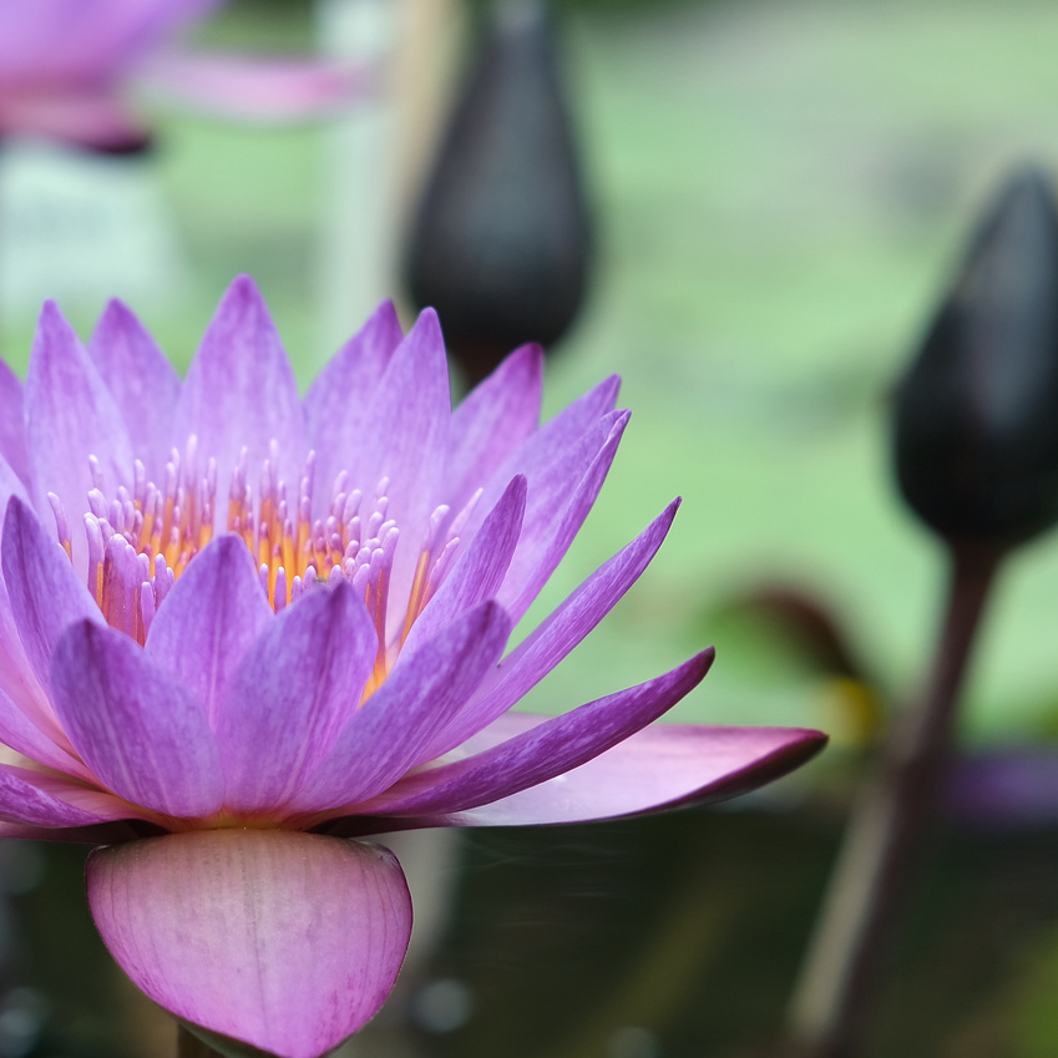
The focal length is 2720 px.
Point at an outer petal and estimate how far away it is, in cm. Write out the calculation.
Location: (633, 778)
Endpoints: (335, 831), (824, 742)
Span in pixels = √((824 − 335)² + (831 − 742)²) = 497 px
Physical span ≈ 5.0 cm
Distance = focal length × physical span ÷ span in pixels = 2720 × 5.0 ÷ 497 = 27.4 cm
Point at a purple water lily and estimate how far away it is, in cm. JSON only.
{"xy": [226, 641], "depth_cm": 25.8}
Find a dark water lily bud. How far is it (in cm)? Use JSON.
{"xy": [506, 196], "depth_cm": 39.3}
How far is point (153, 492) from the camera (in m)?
0.294
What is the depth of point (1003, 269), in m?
0.354
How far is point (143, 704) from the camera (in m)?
0.250
